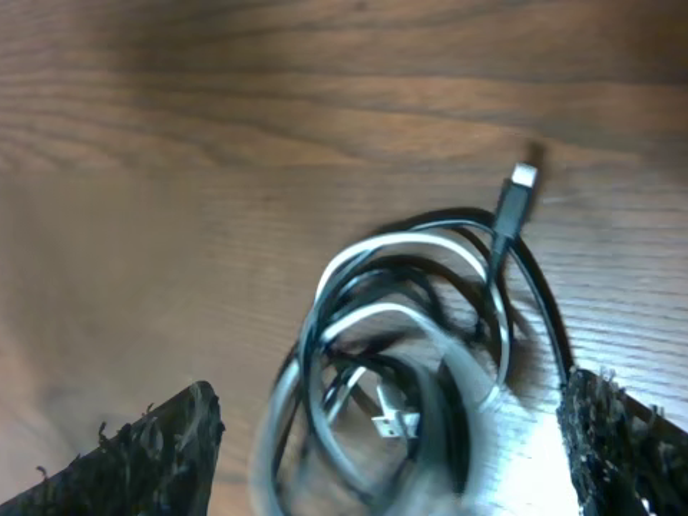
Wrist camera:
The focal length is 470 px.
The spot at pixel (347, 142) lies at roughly 8.0 in from the camera.
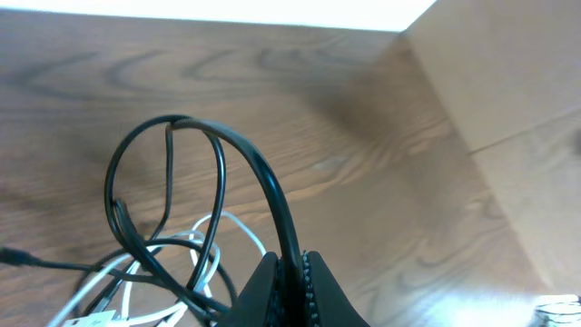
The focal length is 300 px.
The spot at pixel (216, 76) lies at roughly 18.6 in from the camera.
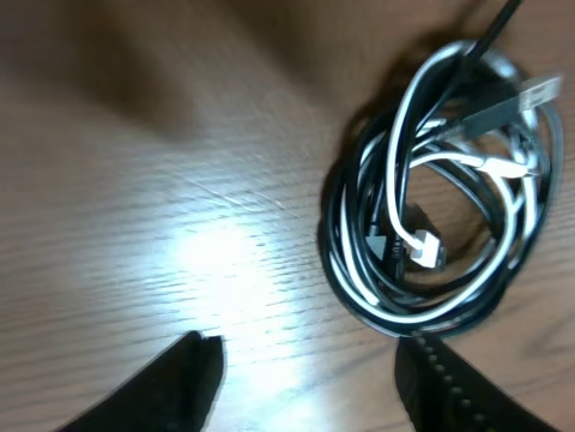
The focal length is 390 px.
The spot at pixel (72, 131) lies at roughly 5.1 in from the camera.
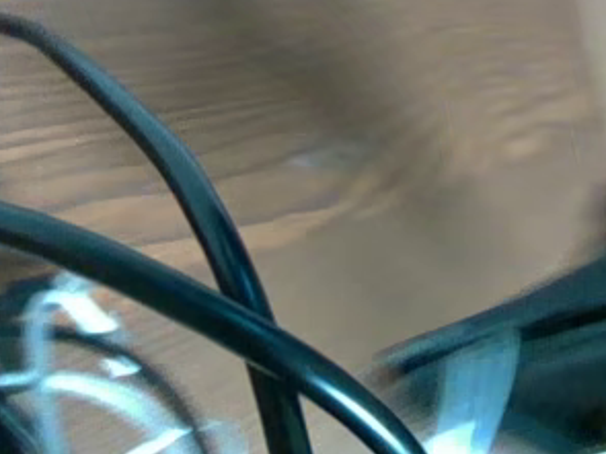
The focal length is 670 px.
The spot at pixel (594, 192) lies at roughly 29.5 in from the camera.
